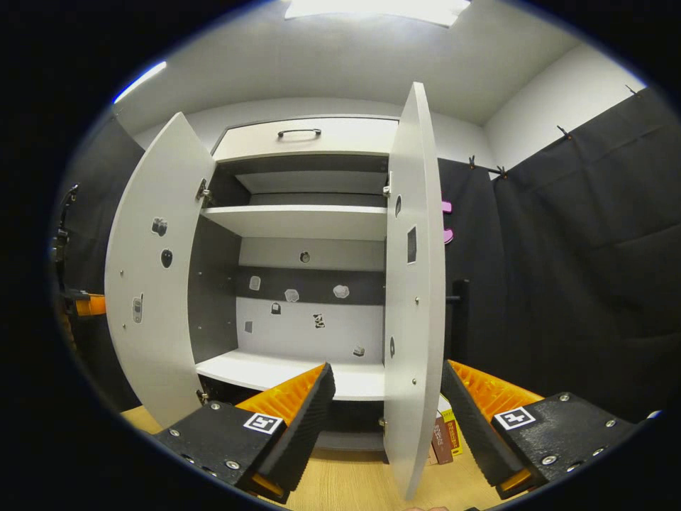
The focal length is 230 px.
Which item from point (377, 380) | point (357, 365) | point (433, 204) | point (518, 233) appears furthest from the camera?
point (518, 233)

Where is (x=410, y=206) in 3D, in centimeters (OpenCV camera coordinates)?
(8.6, -7.2, 27.0)

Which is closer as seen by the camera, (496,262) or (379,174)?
(379,174)

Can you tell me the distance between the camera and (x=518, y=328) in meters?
0.750

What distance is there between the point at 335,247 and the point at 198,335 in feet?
1.780

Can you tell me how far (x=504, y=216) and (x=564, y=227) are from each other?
41.1 cm

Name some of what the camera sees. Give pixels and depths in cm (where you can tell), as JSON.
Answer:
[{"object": "shoe cabinet", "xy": [297, 220], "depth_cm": 57.5}, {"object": "floor", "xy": [354, 482]}, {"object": "closed drawer", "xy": [297, 139], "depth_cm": 52.7}]

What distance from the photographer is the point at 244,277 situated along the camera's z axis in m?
0.753

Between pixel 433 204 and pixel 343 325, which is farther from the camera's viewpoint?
pixel 343 325

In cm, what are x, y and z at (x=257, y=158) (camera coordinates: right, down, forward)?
(-23.5, -29.1, 53.5)

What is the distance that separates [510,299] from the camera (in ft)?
2.771

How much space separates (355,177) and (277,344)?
0.667m

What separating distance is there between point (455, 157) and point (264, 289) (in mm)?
1961

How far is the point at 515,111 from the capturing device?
1.219 meters

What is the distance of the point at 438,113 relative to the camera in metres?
1.860

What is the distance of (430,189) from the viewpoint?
20.4 centimetres

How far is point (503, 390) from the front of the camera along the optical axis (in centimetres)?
7.5

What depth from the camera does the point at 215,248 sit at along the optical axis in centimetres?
61.8
